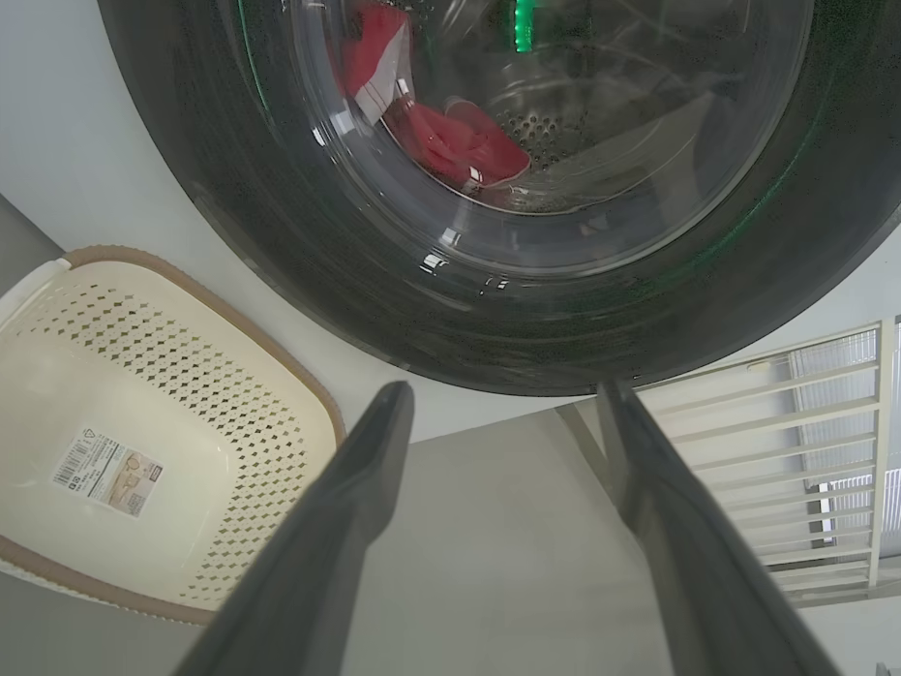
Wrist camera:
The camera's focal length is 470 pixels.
**Question:** If you measured the label sticker at (105, 471) with a tape, what would you get along its longest side?
**Answer:** I'd put the label sticker at (105, 471) at 77 mm.

**Question:** Give me the depth of the label sticker at (105, 471).
**Answer:** Estimated at 396 mm.

